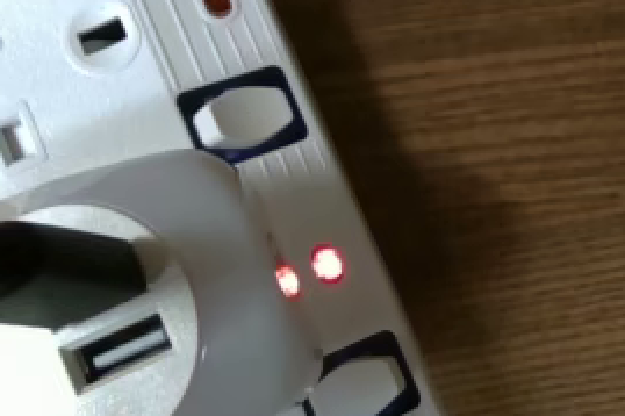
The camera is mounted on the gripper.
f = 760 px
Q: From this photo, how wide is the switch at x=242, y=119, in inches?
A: 0.4 inches
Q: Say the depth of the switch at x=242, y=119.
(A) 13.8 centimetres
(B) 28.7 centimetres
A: (A)
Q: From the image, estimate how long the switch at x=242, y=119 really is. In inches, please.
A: 0.7 inches
